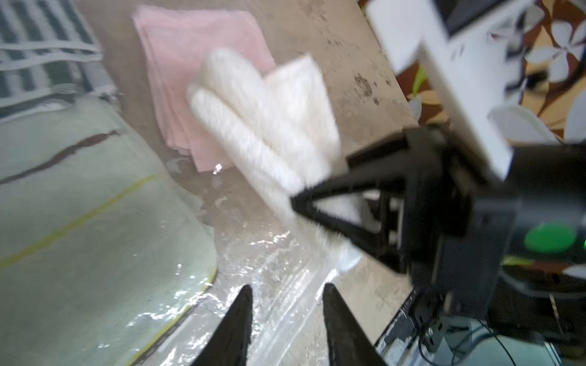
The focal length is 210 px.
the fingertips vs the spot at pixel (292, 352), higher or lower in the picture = higher
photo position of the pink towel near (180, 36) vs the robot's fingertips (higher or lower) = higher
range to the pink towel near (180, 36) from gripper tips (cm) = 27.9
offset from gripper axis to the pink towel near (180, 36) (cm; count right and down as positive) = (-12.7, -12.0)
